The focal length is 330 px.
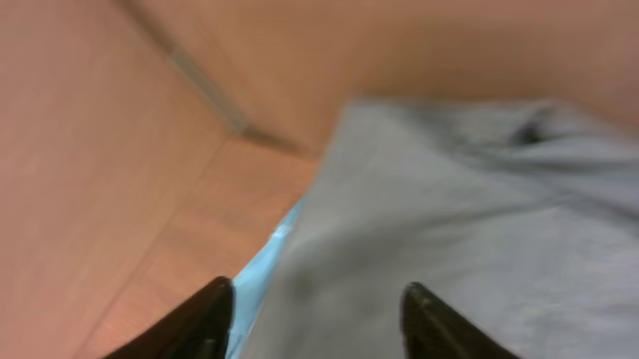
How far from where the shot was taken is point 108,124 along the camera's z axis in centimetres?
27.8

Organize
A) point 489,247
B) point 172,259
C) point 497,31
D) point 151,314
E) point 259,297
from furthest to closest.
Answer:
point 172,259 → point 151,314 → point 259,297 → point 489,247 → point 497,31

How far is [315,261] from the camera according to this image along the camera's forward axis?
0.220 metres

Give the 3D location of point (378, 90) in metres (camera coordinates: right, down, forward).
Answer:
(0.038, -0.059, 0.211)

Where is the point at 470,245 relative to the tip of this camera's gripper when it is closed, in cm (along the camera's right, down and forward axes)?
(8.4, 0.3, 8.3)

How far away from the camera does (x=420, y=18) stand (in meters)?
0.153

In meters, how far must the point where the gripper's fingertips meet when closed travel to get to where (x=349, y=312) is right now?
0.121

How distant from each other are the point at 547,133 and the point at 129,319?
36.5 centimetres

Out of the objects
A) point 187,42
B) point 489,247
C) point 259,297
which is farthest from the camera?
point 187,42

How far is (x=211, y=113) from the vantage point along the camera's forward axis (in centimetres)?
36.7

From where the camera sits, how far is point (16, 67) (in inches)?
8.65

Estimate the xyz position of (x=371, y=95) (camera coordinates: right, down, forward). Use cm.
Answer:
(3.4, -5.8, 21.9)

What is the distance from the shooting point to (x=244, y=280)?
239mm

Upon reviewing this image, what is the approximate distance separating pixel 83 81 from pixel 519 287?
332 mm

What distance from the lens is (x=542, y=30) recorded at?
5.24 inches

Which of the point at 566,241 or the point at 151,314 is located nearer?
the point at 566,241

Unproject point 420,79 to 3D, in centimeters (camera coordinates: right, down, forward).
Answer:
(5.8, -5.9, 18.7)

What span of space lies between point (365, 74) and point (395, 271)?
12.4 centimetres

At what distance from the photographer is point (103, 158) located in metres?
0.282

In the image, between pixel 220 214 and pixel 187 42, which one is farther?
pixel 220 214

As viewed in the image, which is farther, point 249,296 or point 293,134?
point 293,134

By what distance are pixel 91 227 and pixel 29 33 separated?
6.26 inches

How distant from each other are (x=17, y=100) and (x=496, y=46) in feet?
0.993

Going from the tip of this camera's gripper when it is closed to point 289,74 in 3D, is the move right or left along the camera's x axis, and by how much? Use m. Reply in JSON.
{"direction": "left", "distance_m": 0.023}

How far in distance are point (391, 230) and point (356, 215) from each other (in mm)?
24

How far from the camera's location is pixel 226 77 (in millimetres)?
293

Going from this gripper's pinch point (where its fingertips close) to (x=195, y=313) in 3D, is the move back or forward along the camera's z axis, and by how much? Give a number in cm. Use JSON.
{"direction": "back", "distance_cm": 2.5}
